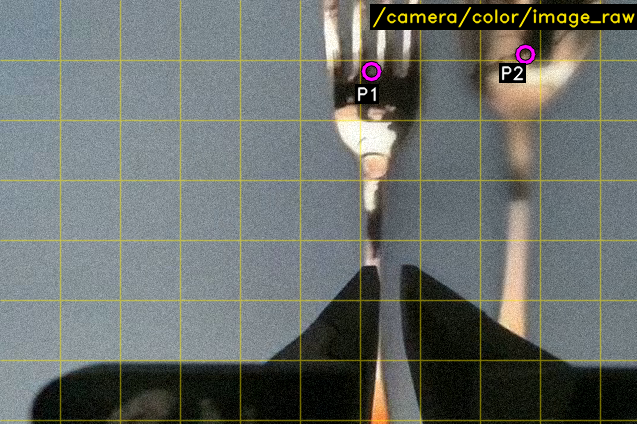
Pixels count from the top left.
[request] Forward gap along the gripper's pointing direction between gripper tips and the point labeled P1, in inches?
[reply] 0.7 in
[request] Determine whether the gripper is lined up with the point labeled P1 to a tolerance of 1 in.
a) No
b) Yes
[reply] a)
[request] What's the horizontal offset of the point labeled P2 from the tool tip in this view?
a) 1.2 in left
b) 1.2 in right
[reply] b)
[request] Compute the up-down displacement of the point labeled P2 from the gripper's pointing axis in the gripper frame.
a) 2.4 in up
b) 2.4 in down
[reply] a)
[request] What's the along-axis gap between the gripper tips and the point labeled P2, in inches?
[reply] 0.3 in
